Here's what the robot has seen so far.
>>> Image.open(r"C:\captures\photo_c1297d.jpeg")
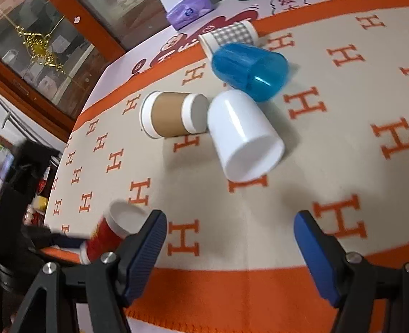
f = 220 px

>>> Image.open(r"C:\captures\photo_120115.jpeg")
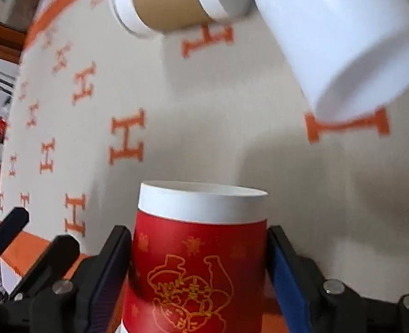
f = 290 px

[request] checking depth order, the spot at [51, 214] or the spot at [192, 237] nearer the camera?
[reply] The spot at [192, 237]
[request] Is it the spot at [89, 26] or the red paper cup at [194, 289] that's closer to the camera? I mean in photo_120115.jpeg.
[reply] The red paper cup at [194, 289]
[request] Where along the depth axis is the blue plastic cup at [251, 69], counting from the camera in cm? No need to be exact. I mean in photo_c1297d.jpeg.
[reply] 23 centimeters
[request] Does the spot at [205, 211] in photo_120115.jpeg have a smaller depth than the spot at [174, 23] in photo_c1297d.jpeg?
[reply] Yep
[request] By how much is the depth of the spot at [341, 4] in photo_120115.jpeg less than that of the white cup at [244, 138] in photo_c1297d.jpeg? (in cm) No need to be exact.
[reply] 11 centimeters
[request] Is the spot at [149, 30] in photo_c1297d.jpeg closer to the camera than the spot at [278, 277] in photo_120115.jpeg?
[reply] Nope
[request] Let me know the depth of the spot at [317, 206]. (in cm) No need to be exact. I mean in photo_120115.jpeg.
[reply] 14 centimeters
